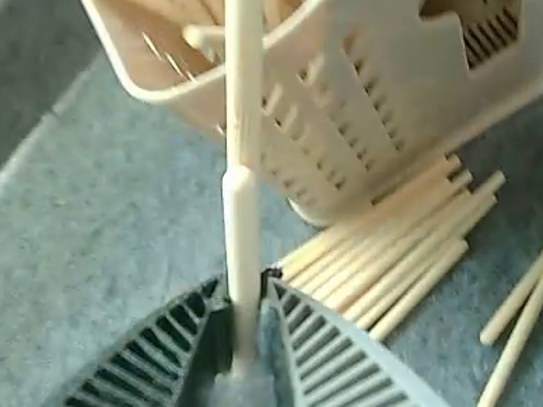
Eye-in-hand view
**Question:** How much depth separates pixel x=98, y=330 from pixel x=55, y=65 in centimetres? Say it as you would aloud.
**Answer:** Seven centimetres.

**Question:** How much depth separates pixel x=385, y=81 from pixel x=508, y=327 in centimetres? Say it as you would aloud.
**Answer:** Five centimetres.

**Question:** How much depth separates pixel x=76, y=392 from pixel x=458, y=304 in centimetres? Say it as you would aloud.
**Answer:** Nineteen centimetres.

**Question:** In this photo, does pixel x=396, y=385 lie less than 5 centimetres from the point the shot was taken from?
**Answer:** No.

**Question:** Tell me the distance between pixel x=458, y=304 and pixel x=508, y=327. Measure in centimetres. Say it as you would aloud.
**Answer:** Two centimetres.

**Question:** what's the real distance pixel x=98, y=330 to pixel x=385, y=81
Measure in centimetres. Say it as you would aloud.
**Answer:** Twenty-two centimetres.

